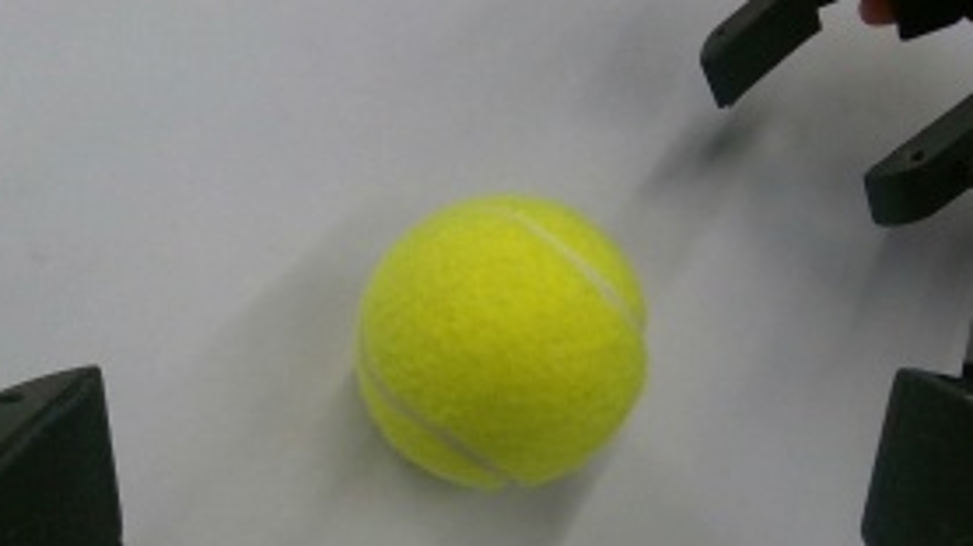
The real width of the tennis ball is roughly 5.9 cm.
